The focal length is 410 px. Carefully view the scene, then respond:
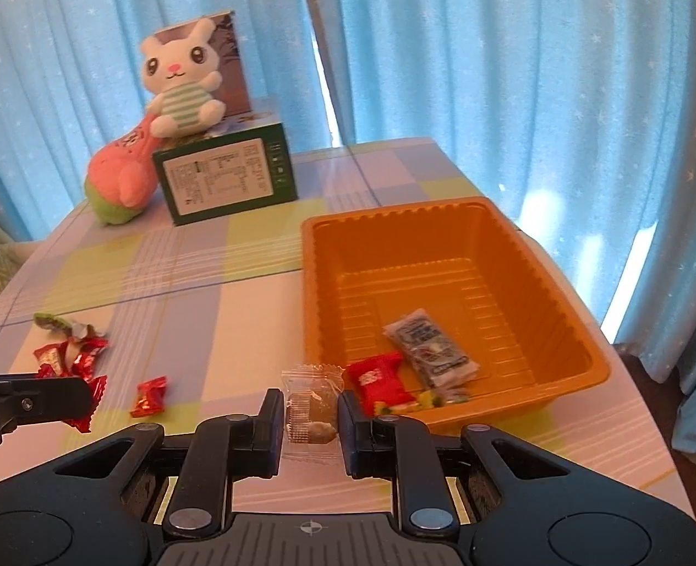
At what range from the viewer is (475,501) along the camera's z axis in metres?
0.074

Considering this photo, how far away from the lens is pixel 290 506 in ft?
0.870

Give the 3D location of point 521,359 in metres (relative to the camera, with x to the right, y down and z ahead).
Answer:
(0.158, 0.067, 0.348)

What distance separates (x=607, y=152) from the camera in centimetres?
77.1

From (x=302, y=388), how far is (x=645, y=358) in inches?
57.32

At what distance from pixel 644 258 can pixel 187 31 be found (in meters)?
1.203

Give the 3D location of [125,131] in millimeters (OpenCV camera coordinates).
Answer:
(-546, -388, 879)

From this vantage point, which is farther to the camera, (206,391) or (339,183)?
(339,183)

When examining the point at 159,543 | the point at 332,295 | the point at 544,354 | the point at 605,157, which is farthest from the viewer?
the point at 605,157

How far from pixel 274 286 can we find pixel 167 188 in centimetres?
26.9

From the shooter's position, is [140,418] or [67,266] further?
[67,266]

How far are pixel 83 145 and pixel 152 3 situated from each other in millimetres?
467

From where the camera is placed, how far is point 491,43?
0.705 meters

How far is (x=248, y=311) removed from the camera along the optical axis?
1.447ft

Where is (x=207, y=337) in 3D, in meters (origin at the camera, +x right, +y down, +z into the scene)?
(-0.147, 0.057, 0.415)

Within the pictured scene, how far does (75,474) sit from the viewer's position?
0.205 feet

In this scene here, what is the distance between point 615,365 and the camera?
0.324 meters

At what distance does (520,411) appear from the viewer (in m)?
0.287

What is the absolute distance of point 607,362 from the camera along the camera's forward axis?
25.2 cm

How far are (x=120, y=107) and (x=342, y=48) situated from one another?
0.563 metres

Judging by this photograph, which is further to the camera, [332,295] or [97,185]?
[97,185]

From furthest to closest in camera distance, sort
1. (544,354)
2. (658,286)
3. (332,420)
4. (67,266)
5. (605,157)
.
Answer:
1. (658,286)
2. (605,157)
3. (67,266)
4. (544,354)
5. (332,420)

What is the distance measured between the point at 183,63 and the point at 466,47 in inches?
21.83
